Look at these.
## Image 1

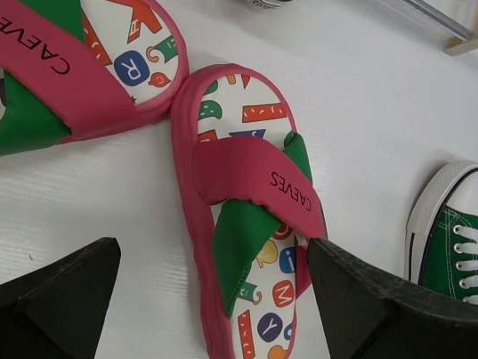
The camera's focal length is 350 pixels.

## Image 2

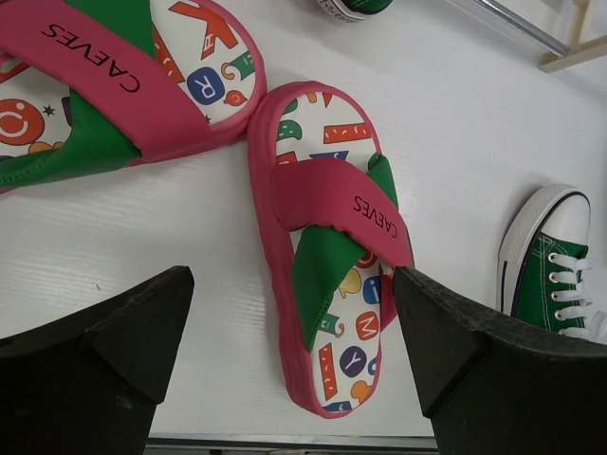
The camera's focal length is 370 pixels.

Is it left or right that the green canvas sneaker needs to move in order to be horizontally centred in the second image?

left

